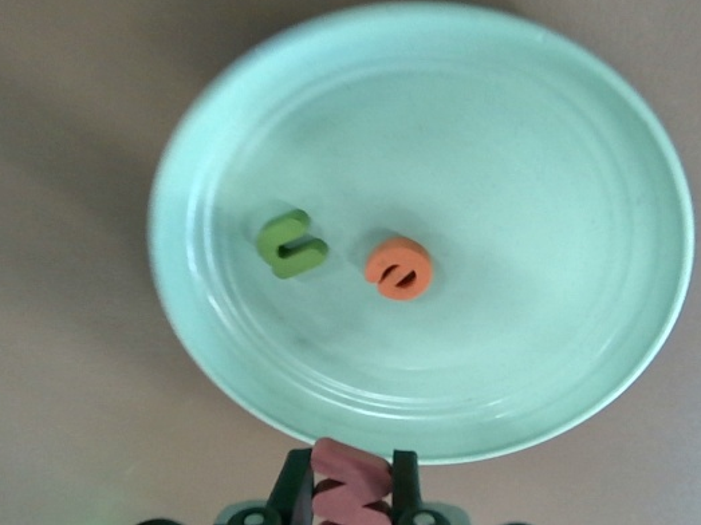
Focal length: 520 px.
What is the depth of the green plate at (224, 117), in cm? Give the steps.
Actual size ≈ 19.0 cm
Edge pixels: (155, 179), (688, 281)
Apparent size = √((688 − 155)² + (281 − 179)²) = 543 px
Distance = focal length × actual size ÷ apparent size = 520 × 19.0 ÷ 543 = 18.2 cm
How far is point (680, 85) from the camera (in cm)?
17.3
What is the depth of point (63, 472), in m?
0.32
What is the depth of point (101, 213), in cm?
21.5
